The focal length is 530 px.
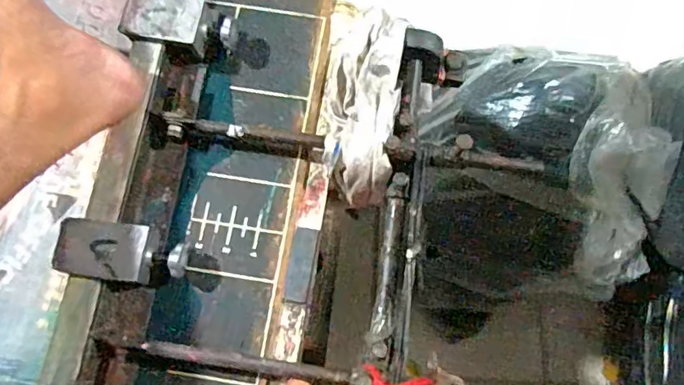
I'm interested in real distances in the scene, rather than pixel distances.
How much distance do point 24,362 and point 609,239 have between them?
0.888 metres

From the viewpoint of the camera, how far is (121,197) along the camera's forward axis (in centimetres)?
52.5

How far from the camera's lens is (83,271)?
0.492 metres

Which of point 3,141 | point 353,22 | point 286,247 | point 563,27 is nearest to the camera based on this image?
point 3,141

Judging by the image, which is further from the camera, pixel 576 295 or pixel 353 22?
pixel 576 295

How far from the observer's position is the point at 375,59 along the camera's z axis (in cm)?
54.8

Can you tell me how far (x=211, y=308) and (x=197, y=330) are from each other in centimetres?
2.4

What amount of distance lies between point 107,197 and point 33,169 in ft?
0.282

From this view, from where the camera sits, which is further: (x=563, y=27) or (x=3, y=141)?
(x=563, y=27)

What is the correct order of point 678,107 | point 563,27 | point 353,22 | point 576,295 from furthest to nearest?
point 563,27 → point 576,295 → point 678,107 → point 353,22

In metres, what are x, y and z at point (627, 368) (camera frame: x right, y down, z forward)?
(0.624, 0.386, 1.142)

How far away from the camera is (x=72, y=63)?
0.471 m

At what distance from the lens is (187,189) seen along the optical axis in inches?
22.12

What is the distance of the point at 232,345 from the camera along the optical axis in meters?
0.518

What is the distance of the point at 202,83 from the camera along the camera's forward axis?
583 millimetres

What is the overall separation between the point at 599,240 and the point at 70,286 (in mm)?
830

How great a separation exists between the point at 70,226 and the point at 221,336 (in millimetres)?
176

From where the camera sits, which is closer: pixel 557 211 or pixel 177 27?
pixel 177 27

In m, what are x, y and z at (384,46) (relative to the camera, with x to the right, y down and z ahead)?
(0.045, -0.152, 0.553)

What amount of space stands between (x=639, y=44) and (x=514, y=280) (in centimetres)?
73.6

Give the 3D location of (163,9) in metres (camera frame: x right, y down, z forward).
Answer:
(-0.185, -0.191, 0.557)

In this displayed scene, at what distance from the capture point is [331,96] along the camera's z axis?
0.575 meters

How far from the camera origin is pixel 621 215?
0.910 metres
